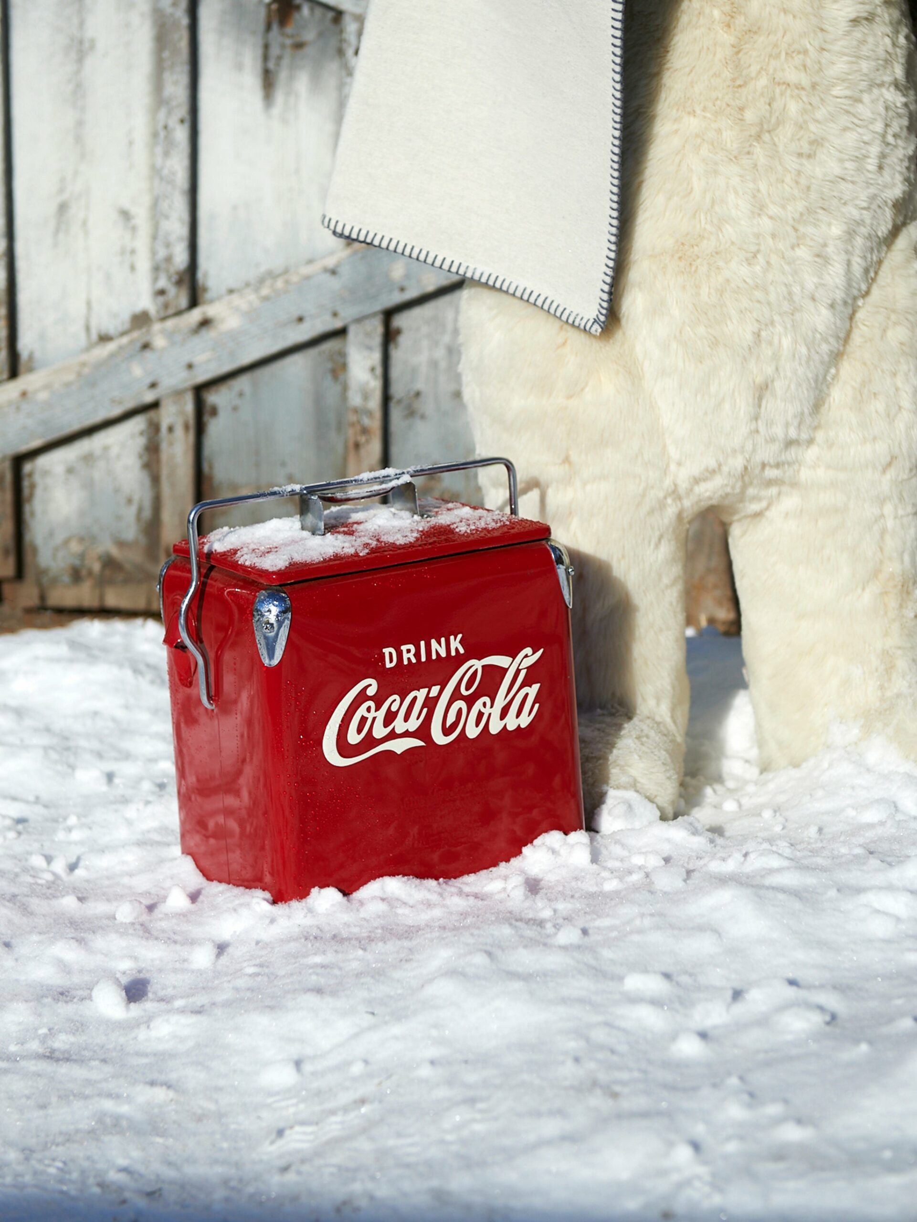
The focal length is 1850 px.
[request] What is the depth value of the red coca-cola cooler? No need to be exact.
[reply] 1.7 m
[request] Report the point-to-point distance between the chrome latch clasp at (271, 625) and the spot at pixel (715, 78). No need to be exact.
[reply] 0.7 m
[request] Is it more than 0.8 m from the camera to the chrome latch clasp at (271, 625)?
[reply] yep
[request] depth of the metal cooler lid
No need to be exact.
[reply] 1.8 m
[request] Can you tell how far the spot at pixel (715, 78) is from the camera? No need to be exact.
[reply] 1.8 m
